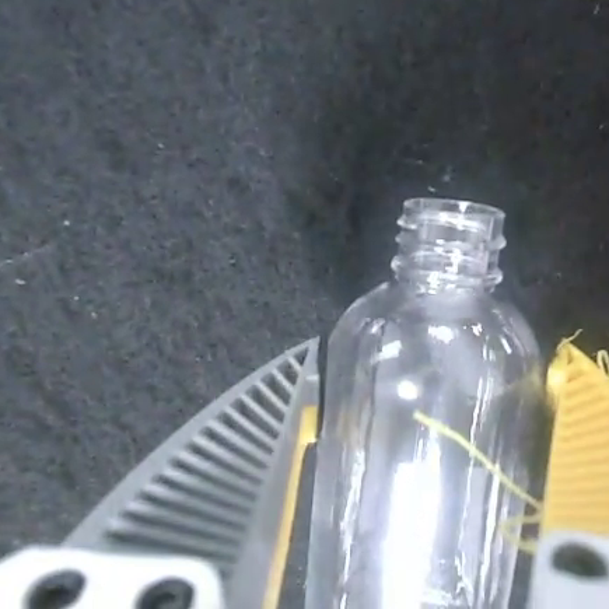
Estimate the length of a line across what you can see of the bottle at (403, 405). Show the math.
True size ≈ 4.1 cm
Edge pixels: (323, 399), (545, 417)
Apparent size = √((545 − 323)² + (417 − 399)²) = 223 px
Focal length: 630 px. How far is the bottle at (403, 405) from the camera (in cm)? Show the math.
Distance from the camera = focal length × true size ÷ apparent size = 630 × 4.1 ÷ 223 = 11.6 cm
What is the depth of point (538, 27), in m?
0.12
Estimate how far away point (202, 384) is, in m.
0.15
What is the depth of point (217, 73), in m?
0.13
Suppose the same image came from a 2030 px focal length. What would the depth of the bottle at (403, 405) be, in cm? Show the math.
Distance from the camera = focal length × true size ÷ apparent size = 2030 × 4.1 ÷ 223 = 37.3 cm
